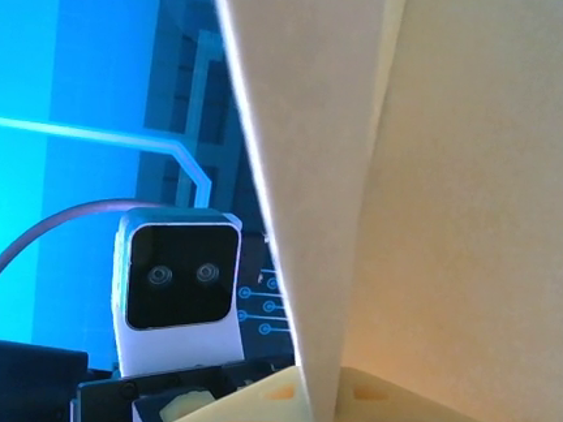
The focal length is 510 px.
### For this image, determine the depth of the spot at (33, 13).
Approx. 60.3 cm

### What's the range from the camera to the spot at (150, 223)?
Approx. 19.0 cm

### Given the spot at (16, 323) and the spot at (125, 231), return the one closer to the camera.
The spot at (125, 231)

